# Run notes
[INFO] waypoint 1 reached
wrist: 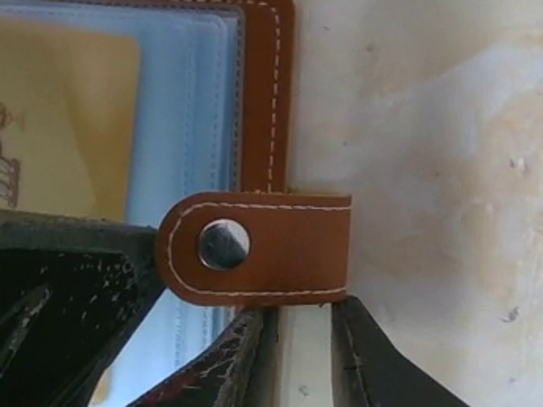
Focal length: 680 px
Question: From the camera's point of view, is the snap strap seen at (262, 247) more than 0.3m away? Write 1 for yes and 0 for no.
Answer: 0

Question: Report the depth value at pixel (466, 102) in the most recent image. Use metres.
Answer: 0.135m

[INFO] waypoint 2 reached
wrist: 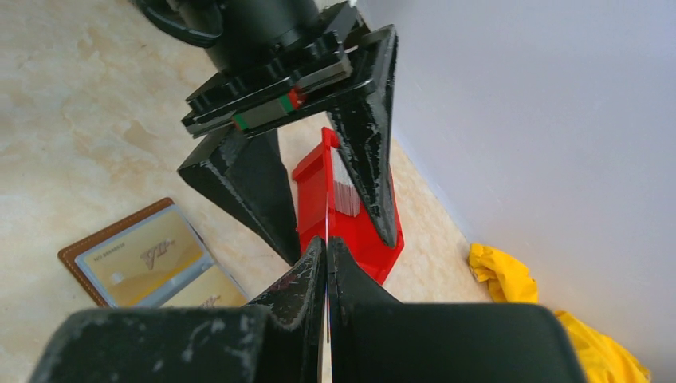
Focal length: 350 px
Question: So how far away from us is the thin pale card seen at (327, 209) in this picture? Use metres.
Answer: 0.385m

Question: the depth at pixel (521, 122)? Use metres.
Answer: 0.600m

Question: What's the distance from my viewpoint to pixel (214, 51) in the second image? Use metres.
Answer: 0.149m

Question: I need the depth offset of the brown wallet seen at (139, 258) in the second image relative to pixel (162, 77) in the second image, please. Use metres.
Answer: -0.114m

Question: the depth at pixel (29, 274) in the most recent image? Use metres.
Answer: 0.257m

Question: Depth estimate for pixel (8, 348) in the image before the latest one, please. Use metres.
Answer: 0.100m

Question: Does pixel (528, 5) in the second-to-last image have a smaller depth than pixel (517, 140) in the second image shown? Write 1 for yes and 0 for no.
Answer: 1

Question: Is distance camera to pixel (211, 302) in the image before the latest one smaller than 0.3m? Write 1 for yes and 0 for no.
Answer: 1

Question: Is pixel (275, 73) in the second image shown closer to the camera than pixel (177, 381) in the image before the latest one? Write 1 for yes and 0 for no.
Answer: 0

